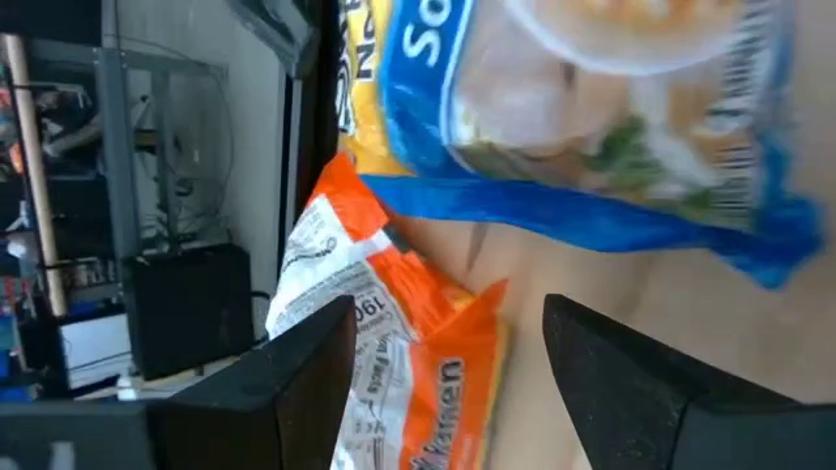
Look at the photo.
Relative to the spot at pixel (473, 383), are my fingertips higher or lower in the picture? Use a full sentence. The fingertips are higher in the picture.
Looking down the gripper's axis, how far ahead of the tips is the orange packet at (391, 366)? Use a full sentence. Along the gripper's pointing direction, the orange packet at (391, 366) lies ahead of the fingertips by 2 centimetres.
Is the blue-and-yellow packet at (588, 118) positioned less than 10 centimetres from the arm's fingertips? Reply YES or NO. YES
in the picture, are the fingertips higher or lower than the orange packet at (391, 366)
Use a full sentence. The fingertips are higher in the picture.
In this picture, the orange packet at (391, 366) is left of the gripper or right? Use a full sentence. The side of the gripper that the orange packet at (391, 366) is on is the left.
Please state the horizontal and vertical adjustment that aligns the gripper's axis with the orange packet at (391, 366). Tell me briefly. Shift 2 centimetres left and 3 centimetres down.
